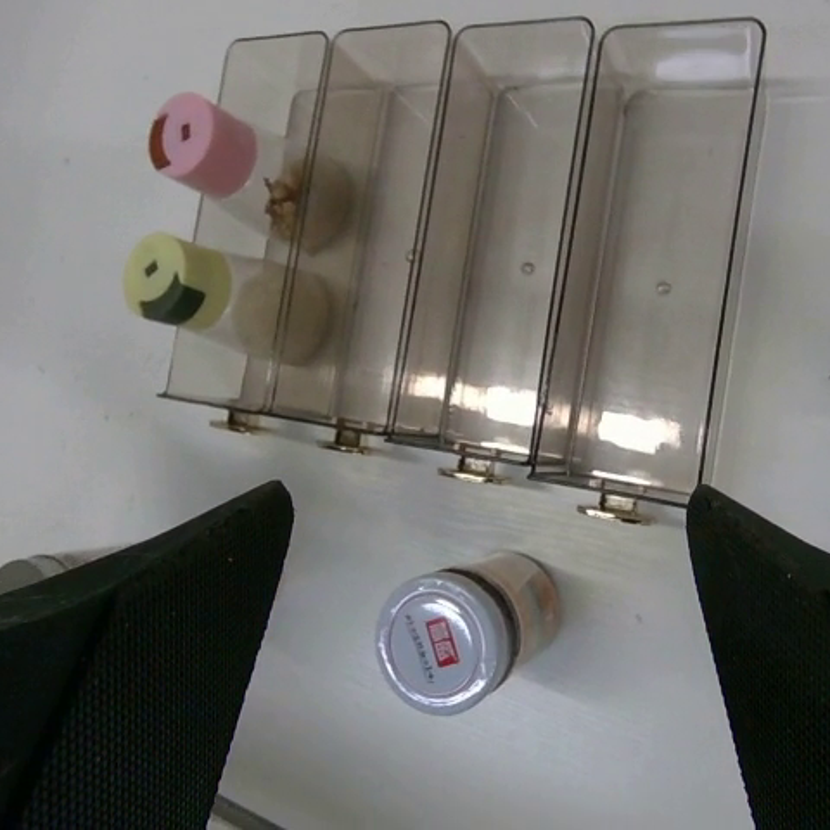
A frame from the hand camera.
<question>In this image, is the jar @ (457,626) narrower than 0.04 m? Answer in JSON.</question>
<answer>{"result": false}</answer>
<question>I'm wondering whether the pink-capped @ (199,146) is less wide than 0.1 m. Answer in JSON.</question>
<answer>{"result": true}</answer>
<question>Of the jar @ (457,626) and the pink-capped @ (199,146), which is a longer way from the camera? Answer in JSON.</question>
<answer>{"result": "pink-capped"}</answer>
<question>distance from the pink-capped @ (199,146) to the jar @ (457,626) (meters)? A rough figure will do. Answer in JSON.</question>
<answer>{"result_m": 0.27}</answer>
